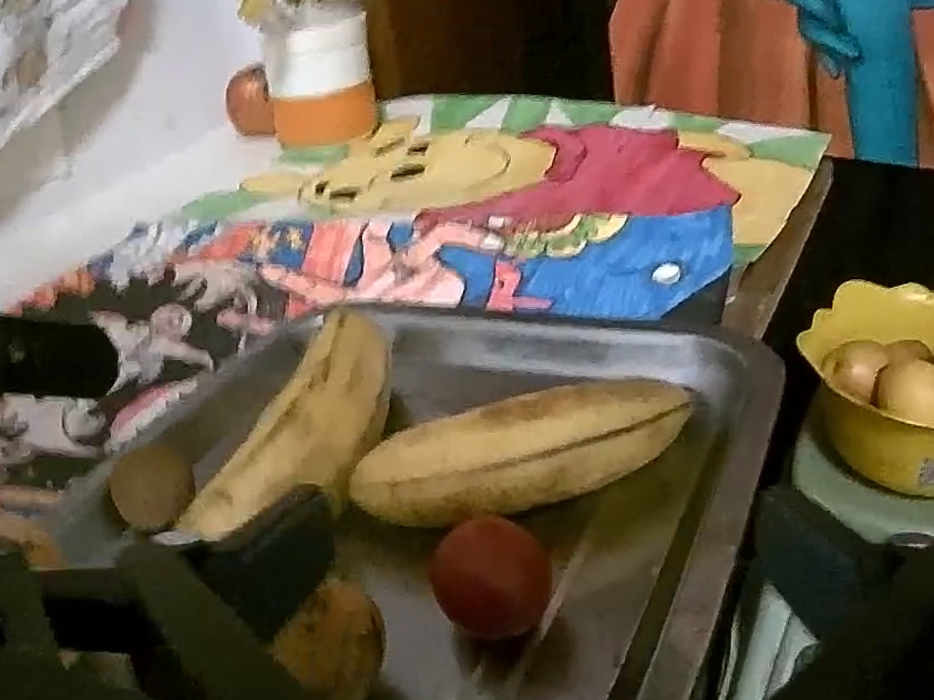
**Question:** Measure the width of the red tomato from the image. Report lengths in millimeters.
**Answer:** 31

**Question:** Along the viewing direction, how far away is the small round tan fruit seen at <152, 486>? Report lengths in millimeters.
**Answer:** 234

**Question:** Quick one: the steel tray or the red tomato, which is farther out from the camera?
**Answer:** steel tray

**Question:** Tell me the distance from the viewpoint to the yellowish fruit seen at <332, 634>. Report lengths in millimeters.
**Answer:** 150

